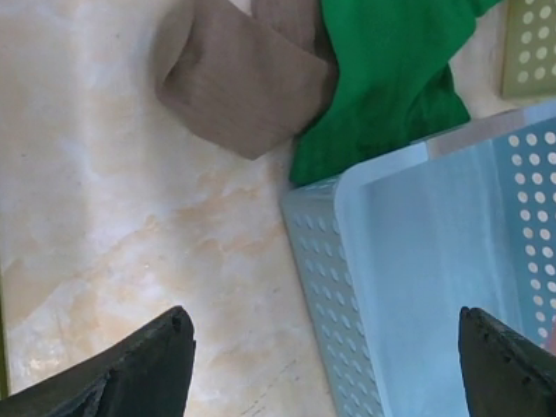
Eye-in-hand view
Input: The point at [245, 378] — depth? Roughly is fine.
Output: 13 in
Input: I need to know if the point at [102, 398] is closer than 1.6 in to the camera.
Output: no
Input: What is the distance between the point at [202, 90] and the point at [349, 259], measured point to point? Roughly is fine.
Output: 5 in
Input: Estimate depth: the point at [325, 101]. Roughly is fine.
Output: 13 in
Input: Tell me how far into the scene the point at [202, 90] sits, measured from the camera. Roughly is fine.
Output: 12 in
Input: I'm wondering how far the point at [300, 132] is from the point at [325, 101]. Roughly is fine.
Output: 1 in
